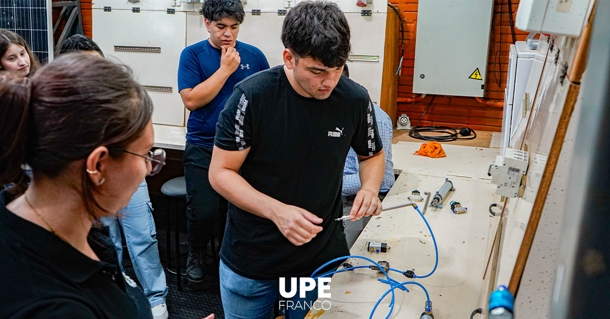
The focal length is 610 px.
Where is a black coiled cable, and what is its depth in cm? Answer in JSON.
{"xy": [441, 129], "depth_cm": 393.3}
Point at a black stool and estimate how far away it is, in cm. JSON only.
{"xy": [173, 198], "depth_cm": 322.7}
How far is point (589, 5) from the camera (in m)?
1.229
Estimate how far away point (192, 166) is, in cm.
276.1
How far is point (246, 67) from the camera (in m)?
2.782
